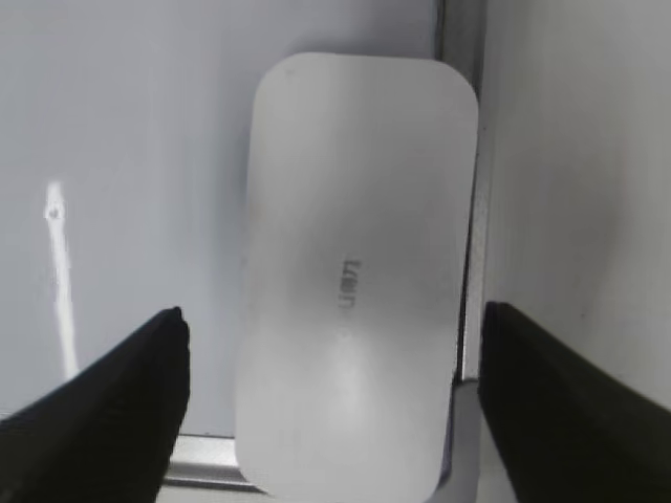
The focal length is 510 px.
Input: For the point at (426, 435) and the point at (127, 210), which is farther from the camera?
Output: The point at (127, 210) is further away.
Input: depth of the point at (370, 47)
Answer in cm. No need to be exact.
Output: Approximately 16 cm.
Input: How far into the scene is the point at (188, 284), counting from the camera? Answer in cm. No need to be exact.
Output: Depth: 18 cm.
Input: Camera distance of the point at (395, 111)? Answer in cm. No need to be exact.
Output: 15 cm or so.
